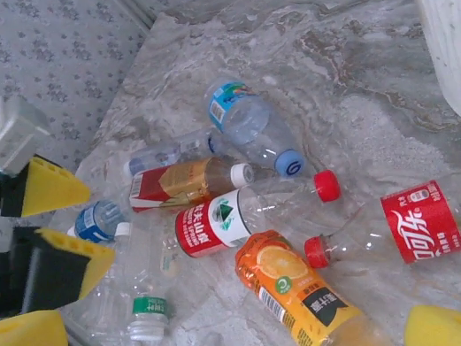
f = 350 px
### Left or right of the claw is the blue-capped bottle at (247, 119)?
The answer is right.

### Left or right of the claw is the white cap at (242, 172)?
The answer is right.

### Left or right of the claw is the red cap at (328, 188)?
The answer is right.

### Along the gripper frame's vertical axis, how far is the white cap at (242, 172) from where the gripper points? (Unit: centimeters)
In the gripper's own frame, the vertical correction needed to align with the white cap at (242, 172) is 8.3 cm down.

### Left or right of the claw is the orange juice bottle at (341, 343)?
The answer is right.

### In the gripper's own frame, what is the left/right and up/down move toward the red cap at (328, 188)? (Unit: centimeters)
To line the gripper up with the red cap at (328, 188) in its own frame, it should move 9.7 cm to the right and 7.1 cm down.

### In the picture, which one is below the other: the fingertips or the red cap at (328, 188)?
The fingertips appear below the red cap at (328, 188) in the picture.

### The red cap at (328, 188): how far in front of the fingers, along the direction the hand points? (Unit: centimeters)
Still 24.7 cm.

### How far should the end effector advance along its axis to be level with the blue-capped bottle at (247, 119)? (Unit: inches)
14.1 in along the approach axis.

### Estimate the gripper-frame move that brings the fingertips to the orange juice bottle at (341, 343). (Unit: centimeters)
Move the gripper 8.7 cm to the right, 15.2 cm down and 12.7 cm forward.

